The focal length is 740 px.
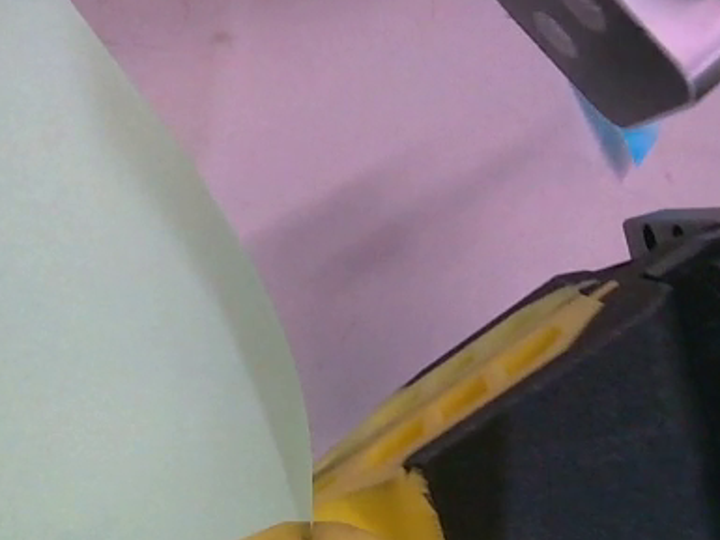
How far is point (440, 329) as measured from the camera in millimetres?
206

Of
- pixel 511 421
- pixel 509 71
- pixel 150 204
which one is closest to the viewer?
pixel 511 421

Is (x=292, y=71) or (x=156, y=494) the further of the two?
(x=292, y=71)

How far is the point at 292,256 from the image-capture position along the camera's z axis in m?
0.169

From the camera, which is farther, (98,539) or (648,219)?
(648,219)

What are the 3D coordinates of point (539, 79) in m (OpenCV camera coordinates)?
(0.064, -0.069, 0.273)

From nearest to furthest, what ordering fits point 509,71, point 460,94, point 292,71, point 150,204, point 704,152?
point 150,204, point 292,71, point 460,94, point 509,71, point 704,152

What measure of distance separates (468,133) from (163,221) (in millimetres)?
118

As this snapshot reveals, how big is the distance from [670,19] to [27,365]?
10.9 cm

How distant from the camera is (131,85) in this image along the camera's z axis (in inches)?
5.66

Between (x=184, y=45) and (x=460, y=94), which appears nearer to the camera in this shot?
(x=184, y=45)

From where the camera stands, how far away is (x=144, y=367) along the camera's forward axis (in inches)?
5.38

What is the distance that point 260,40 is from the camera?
0.565 feet

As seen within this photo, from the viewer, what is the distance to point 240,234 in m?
0.159

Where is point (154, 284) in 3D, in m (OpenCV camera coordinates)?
(-0.040, 0.003, 0.141)

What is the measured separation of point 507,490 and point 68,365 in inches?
3.08

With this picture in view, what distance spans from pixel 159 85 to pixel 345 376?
0.078m

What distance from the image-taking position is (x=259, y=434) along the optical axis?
154mm

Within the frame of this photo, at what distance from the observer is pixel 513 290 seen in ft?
0.781

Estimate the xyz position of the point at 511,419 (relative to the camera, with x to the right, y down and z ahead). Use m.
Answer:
(0.018, 0.018, 0.090)

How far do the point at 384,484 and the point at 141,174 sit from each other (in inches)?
3.20

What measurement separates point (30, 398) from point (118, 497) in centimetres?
2.4

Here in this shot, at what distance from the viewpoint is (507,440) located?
90 millimetres
